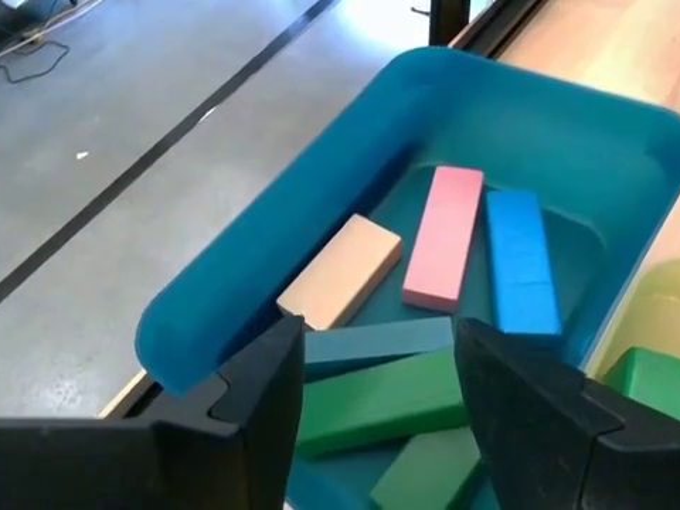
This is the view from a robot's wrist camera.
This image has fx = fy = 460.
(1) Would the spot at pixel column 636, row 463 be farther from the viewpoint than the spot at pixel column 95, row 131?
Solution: No
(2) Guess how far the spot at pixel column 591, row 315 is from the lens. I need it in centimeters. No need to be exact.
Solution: 18
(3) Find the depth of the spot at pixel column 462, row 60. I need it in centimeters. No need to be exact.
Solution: 21
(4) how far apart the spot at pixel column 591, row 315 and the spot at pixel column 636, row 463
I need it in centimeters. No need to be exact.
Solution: 15
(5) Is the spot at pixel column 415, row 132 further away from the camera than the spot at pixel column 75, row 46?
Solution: No
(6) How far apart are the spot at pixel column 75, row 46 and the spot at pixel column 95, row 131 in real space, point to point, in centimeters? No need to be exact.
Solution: 73
